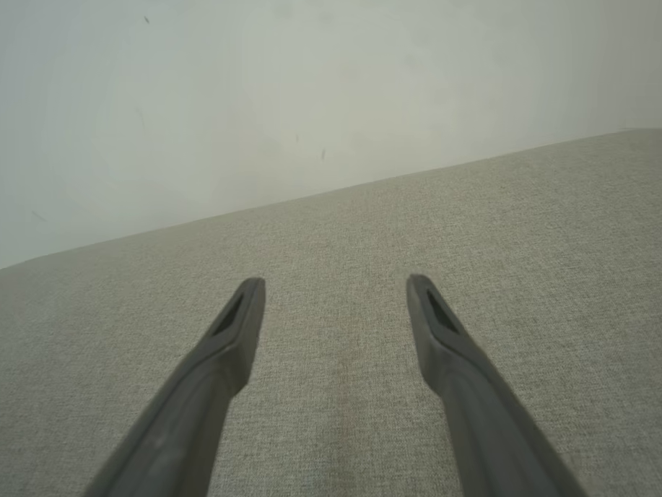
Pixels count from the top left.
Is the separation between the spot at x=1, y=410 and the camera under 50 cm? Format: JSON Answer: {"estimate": true}
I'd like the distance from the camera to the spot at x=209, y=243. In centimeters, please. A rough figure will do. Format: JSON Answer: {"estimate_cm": 38}
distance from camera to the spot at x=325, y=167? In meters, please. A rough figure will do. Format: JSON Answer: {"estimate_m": 0.57}
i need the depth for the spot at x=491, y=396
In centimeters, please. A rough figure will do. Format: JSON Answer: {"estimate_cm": 7}
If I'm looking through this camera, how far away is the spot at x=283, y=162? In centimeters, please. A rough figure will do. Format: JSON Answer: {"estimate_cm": 57}
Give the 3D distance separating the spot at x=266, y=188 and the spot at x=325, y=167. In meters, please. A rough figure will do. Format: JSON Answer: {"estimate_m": 0.11}
